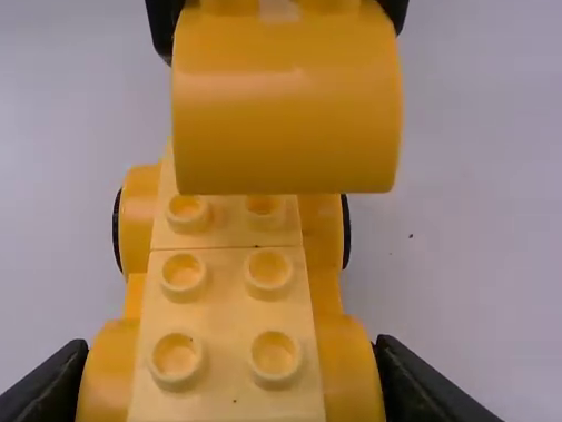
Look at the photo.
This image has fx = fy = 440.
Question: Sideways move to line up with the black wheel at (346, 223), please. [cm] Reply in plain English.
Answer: Laterally, the black wheel at (346, 223) lies away from the gripper tips by 3.0 cm right.

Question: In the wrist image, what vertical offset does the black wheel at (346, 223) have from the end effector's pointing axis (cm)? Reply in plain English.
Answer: On the wrist cam picture, the black wheel at (346, 223) is away from where the fingers aim, vertically, by 1.8 cm up.

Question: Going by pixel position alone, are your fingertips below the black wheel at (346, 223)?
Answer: Yes.

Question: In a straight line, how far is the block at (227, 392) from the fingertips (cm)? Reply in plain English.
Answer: The block at (227, 392) sits 2.5 cm from the gripper's fingertips.

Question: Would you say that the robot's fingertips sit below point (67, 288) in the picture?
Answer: Yes.

